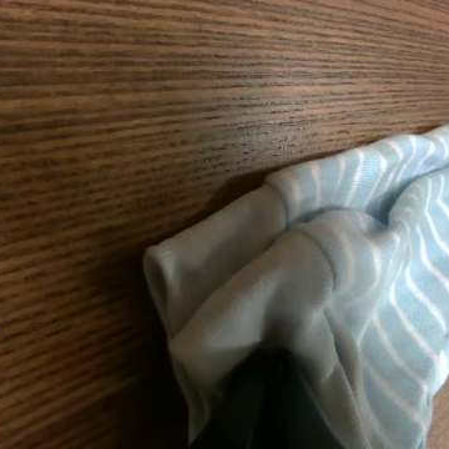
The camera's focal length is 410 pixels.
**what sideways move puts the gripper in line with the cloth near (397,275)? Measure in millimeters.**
right: 39 mm

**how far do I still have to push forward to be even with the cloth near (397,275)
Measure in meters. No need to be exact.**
0.03 m

